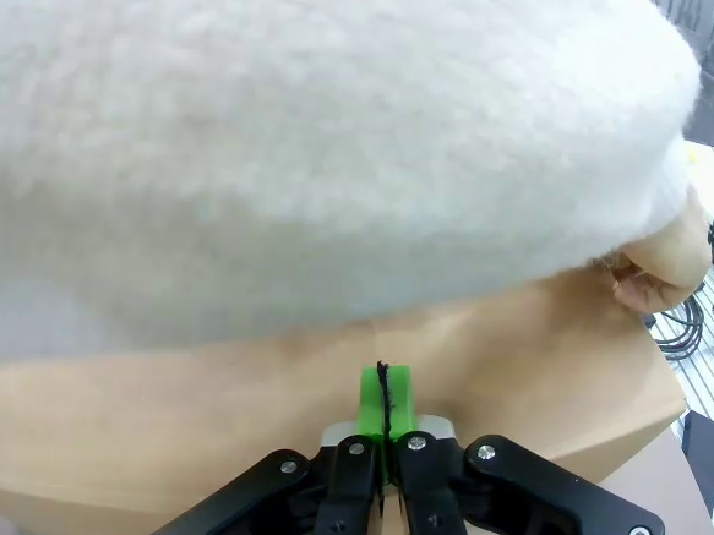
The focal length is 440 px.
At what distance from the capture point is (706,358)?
50.3cm

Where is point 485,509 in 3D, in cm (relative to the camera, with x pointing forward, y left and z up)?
(9.2, -3.1, -5.8)

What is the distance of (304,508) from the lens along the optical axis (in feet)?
0.300

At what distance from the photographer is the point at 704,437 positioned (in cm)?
39.4

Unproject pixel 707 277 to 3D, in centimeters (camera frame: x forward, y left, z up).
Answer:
(63.2, -64.1, -1.9)

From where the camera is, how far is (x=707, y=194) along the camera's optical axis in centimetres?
73.0

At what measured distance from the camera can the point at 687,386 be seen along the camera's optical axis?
0.467 meters

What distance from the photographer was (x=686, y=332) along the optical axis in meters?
0.506

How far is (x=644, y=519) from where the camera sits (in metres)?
0.066

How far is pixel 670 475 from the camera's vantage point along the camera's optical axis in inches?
9.45

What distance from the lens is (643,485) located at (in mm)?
237

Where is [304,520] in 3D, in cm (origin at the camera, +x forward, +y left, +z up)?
(9.3, 1.2, -6.0)
